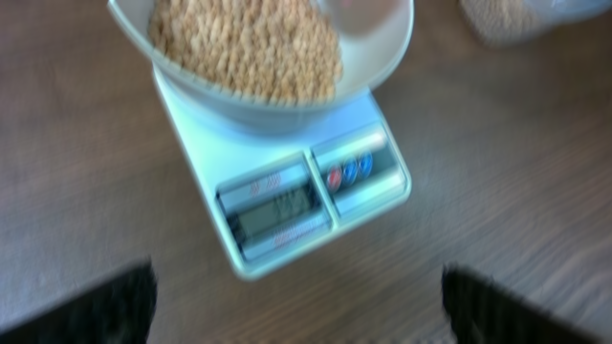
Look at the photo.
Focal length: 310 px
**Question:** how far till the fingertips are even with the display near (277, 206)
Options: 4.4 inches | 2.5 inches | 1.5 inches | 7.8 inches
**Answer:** 4.4 inches

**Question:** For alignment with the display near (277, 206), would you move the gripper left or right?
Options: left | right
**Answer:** left

